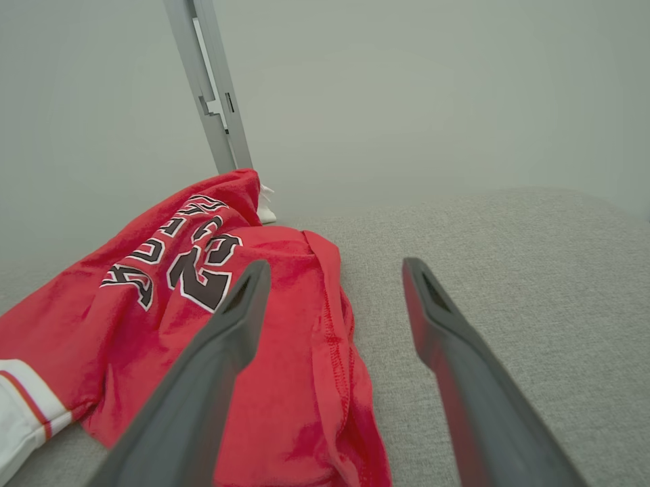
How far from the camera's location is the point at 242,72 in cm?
61.4

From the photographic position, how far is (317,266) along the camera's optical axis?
0.285 m

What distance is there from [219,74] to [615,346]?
675mm

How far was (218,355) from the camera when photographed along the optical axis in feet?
0.245

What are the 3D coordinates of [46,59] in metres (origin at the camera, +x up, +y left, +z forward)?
(0.344, 0.518, 0.598)

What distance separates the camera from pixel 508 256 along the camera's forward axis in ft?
1.015

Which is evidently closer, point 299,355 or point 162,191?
point 299,355

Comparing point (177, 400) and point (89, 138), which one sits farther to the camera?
point (89, 138)

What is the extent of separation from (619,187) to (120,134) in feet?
3.547

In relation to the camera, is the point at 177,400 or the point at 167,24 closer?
the point at 177,400

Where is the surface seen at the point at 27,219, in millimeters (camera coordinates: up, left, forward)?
(56, 697, 763)

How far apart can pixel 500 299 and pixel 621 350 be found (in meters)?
0.079

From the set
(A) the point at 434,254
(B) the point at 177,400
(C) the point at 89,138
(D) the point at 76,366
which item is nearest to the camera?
(B) the point at 177,400

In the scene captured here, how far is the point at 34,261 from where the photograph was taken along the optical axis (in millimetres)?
442

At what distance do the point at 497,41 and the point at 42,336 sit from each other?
30.04 inches

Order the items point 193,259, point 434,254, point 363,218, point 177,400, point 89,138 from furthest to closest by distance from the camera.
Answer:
point 89,138
point 363,218
point 434,254
point 193,259
point 177,400

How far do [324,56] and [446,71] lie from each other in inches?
8.93

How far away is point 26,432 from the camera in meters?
0.186

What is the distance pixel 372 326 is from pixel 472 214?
0.217 metres

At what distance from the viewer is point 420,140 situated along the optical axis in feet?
2.229

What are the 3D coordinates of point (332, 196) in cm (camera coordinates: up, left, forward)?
(10.3, -1.9, 74.1)

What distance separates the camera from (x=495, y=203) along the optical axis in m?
0.414

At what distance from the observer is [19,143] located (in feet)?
2.210
